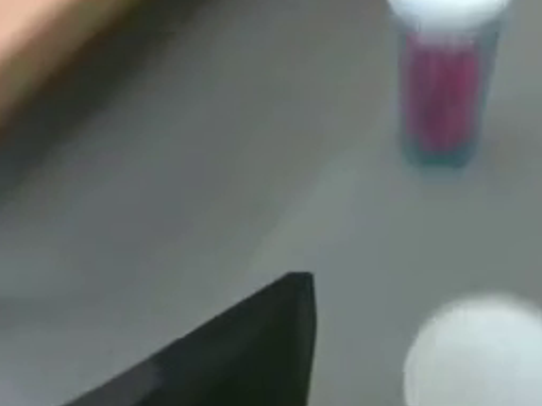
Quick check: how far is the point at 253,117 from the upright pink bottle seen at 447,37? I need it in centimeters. Approximately 7.5 centimeters.
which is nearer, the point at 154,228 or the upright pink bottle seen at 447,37 That's the upright pink bottle seen at 447,37.
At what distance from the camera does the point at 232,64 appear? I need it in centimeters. I'd say 21.3 centimeters.
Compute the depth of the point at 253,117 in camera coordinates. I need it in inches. 8.0 inches from the camera.
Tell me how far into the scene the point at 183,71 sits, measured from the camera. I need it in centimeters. 21.5 centimeters from the camera.
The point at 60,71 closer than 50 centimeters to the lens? Yep
